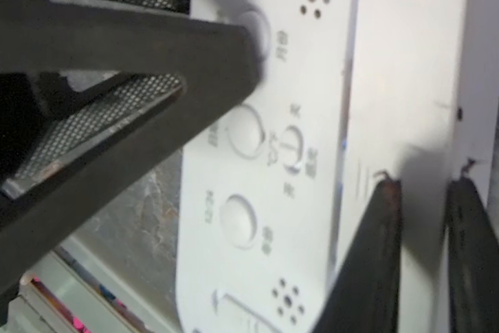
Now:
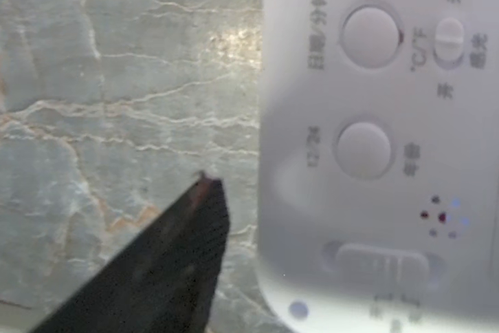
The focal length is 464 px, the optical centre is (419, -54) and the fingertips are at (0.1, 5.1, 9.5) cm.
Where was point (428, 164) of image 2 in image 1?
[278, 249]
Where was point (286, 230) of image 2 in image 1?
[191, 268]
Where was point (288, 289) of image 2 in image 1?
[192, 317]
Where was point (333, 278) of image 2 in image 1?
[217, 321]
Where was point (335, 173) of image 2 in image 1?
[220, 234]
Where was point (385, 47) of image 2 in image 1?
[251, 140]
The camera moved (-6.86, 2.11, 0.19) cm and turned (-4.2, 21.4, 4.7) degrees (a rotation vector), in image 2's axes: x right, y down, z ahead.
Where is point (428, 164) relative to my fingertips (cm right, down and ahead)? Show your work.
Match in image 1: (278, 249)
Lens distortion: small
Without the rotation = (278, 249) rotated by (4.2, -21.4, -4.7) degrees = (98, 275)
Disparity in x = 98 - 428 = -330 px
Pixels from centre = 98 - 419 = -321 px
Depth = (focal length * move right - pixels from centre * move ahead) / disparity = (464 * (-6.86) - (-321) * 0.19) / (-330) = (-3183.04 - (-60.99)) / (-330) = -3122.05 / (-330) = 9.5 cm
Right of the camera: about 0.2 cm
Down from the camera: about 4.2 cm
From the fingertips = (right, down, depth) - fingertips = (0.2, 4.2, 9.5) - (0.1, 5.1, 9.5) = (0.1, -0.9, 0.0) cm
Is that point where the fingertips would close? yes
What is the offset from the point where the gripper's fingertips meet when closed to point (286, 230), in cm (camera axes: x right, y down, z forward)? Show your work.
Match in image 1: (191, 268)
Lens distortion: small
Without the rotation = (191, 268) rotated by (4.2, -21.4, -4.7) degrees = (-25, 335)
Disparity in x = -25 - 286 = -311 px
Pixels from centre = -25 - 419 = -444 px
Depth = (focal length * move right - pixels from centre * move ahead) / disparity = (464 * (-6.86) - (-444) * 0.19) / (-311) = (-3183.04 - (-84.36)) / (-311) = -3098.68 / (-311) = 10.0 cm
Right of the camera: about -2.9 cm
Down from the camera: about 5.7 cm
From the fingertips = (right, down, depth) - fingertips = (-2.9, 5.7, 10.0) - (0.1, 5.1, 9.5) = (-3.0, 0.6, 0.5) cm
Is that point where the fingertips would close? maybe
